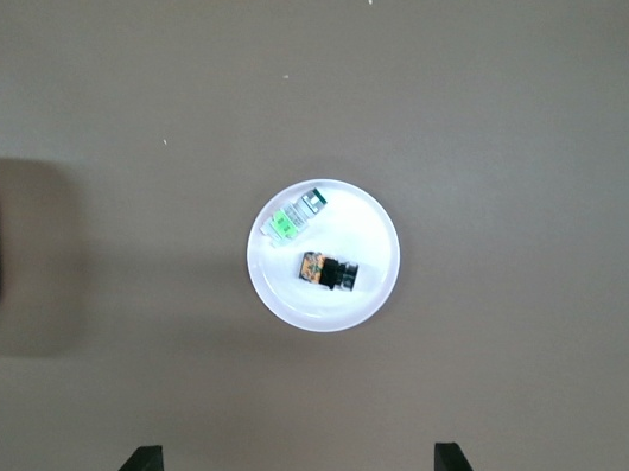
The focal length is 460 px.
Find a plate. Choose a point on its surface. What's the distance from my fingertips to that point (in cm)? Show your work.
Where the fingertips would meet: pixel (298, 452), depth ≈ 16.4 cm
Plate: pixel (354, 230), depth ≈ 56.3 cm
Ahead = object depth − fingertip depth = 56.3 − 16.4 = 39.9 cm
Right of the fingertips ≈ 4.1 cm
Down from the fingertips ≈ -12.7 cm
Straight-line distance = √(ahead² + right² + down²) = √(39.9² + 4.1² + (-12.7)²) = 42.1 cm
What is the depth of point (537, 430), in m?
0.592
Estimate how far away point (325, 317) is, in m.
0.577
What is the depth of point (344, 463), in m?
0.612
